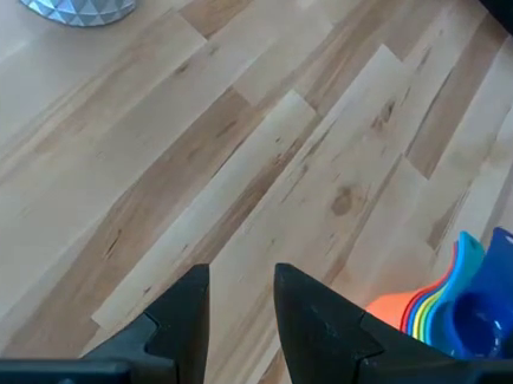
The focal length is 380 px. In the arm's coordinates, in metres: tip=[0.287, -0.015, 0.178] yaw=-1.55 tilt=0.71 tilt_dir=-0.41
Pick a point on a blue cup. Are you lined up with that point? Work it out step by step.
Blue cup: pixel (480, 310)
Where the gripper would land, going straight down: (138, 310)
Error right in the picture: about 0.252 m
Error up in the picture: about 0.001 m
Picture right, in the arm's axes = (cos(yaw), sin(yaw)) = (cos(-1.55), sin(-1.55)) = (0.021, -1.000)
Picture up, in the arm's axes = (-sin(yaw), cos(yaw)) = (1.000, 0.021)
Move = error right * picture right + error up * picture up = 0.252 * (0.021, -1.000) + 0.001 * (1.000, 0.021) = (0.006, -0.252) m
Goal = tip + move = (0.287, -0.015) + (0.006, -0.252) = (0.293, -0.267) m
Distance to move = sqrt(0.006^2 + (-0.252)^2) = 0.252 m
Lined up (within 0.02 m)? 0.252 >= 0.02, so no
